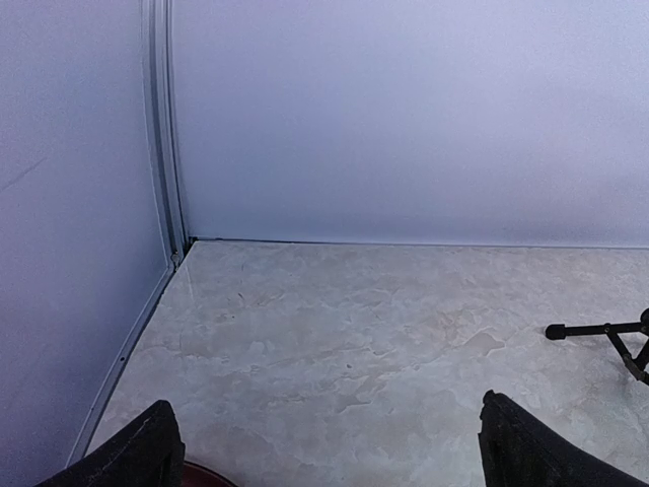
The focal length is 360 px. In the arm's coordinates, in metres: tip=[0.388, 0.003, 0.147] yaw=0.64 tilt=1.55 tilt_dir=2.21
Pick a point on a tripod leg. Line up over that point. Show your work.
Tripod leg: pixel (598, 330)
Spot straight below the gripper: below the picture
Gap right in the picture ≈ 0.267 m
Gap up in the picture ≈ 0.141 m
Picture right, in the arm's axes = (cos(yaw), sin(yaw)) = (cos(0.64), sin(0.64)) = (0.802, 0.597)
Picture up, in the arm's axes = (-sin(yaw), cos(yaw)) = (-0.597, 0.802)
Move = gap right · picture right + gap up · picture up = 0.267 · (0.802, 0.597) + 0.141 · (-0.597, 0.802) = (0.130, 0.272) m
New position = tip + move = (0.388, 0.003) + (0.130, 0.272) = (0.518, 0.275) m
Length of the move = √(0.130² + 0.272²) = 0.301 m
Lined up already (within 0.02 m)? 0.301 ≥ 0.02, so no
